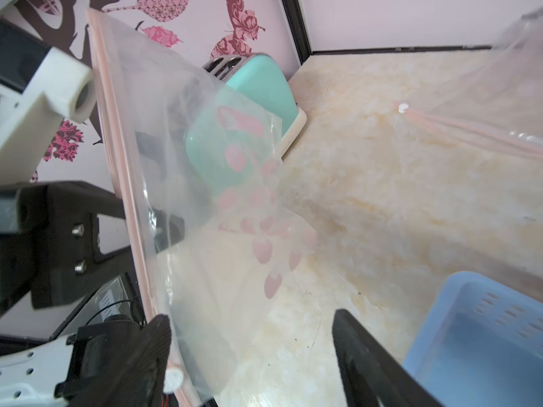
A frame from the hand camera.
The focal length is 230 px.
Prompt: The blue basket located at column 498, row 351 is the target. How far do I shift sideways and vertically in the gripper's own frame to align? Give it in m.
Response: It's 0.236 meters right and 0.135 meters down.

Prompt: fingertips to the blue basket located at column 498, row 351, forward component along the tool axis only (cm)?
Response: 7.4 centimeters or so.

